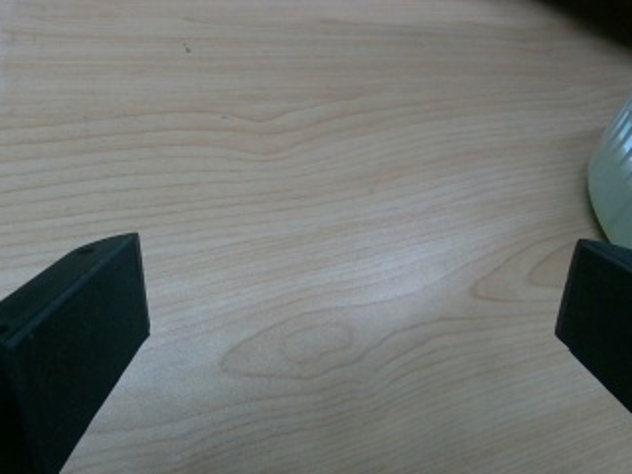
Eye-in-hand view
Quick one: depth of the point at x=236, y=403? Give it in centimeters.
12.7 cm
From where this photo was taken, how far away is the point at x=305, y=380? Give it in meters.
0.135 m
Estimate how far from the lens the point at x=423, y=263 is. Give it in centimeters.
17.3 cm
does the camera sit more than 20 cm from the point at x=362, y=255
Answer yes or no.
no
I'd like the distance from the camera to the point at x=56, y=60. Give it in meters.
0.220 m
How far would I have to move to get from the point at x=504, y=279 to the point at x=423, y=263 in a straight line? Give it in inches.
1.3 in
